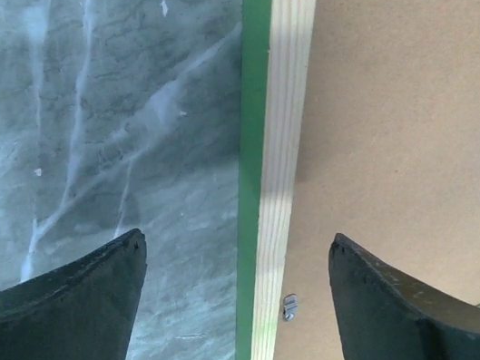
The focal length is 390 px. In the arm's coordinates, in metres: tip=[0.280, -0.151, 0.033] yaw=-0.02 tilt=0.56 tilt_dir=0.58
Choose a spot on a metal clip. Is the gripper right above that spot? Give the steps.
Metal clip: pixel (289, 301)
Where the gripper would land: (210, 202)
Offset right in the image ≈ 0.044 m
Offset up in the image ≈ -0.079 m
Image right, in the arm's axes = (cos(yaw), sin(yaw)) = (cos(-0.02), sin(-0.02)) = (1.000, -0.020)
Image up, in the arm's axes = (-sin(yaw), cos(yaw)) = (0.020, 1.000)
Move = offset right × image right + offset up × image up = 0.044 × (1.000, -0.020) + (-0.079) × (0.020, 1.000) = (0.042, -0.080) m
New position = tip + move = (0.280, -0.151) + (0.042, -0.080) = (0.322, -0.231) m
Distance to move = √(0.042² + (-0.080)²) = 0.090 m
Lined up (within 0.02 m)? 0.090 ≥ 0.02, so no
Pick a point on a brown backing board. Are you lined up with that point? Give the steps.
Brown backing board: pixel (471, 99)
Where the gripper would land: (210, 202)
Offset right in the image ≈ 0.137 m
Offset up in the image ≈ 0.030 m
Image right, in the arm's axes = (cos(yaw), sin(yaw)) = (cos(-0.02), sin(-0.02)) = (1.000, -0.020)
Image up, in the arm's axes = (-sin(yaw), cos(yaw)) = (0.020, 1.000)
Move = offset right × image right + offset up × image up = 0.137 × (1.000, -0.020) + 0.030 × (0.020, 1.000) = (0.138, 0.027) m
New position = tip + move = (0.280, -0.151) + (0.138, 0.027) = (0.418, -0.124) m
Distance to move = √(0.138² + 0.027²) = 0.141 m
Lined up (within 0.02 m)? 0.141 ≥ 0.02, so no
